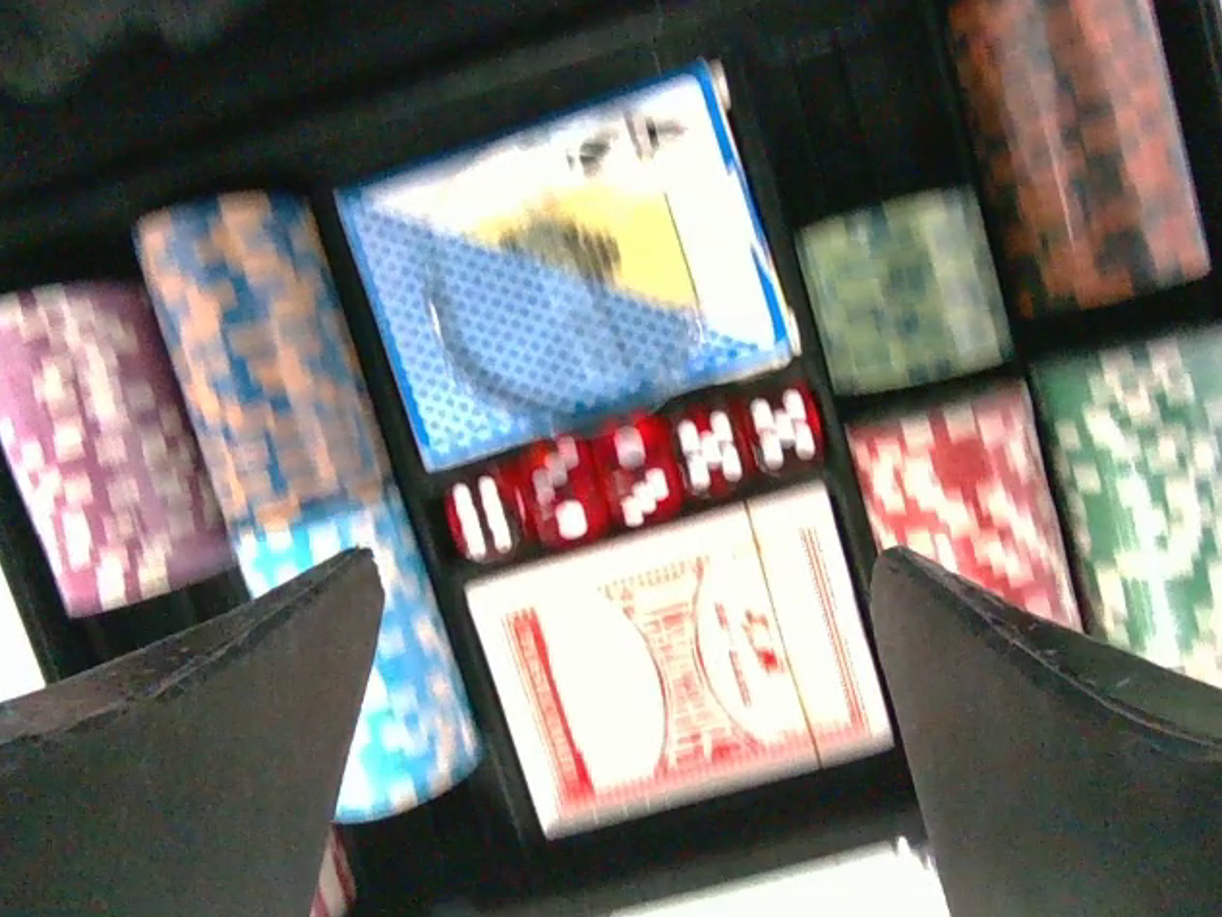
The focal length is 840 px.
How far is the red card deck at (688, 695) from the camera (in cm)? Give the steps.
True size: about 6.9 cm
Edges: (642, 530), (717, 794)
Size in the image = sqrt((717 - 642)^2 + (794 - 530)^2) = 274 px
Distance = focal length * true size / size in the image = 840 * 6.9 / 274 = 21.2 cm
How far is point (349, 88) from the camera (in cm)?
17.6
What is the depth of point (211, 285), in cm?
17.4
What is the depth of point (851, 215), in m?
0.175
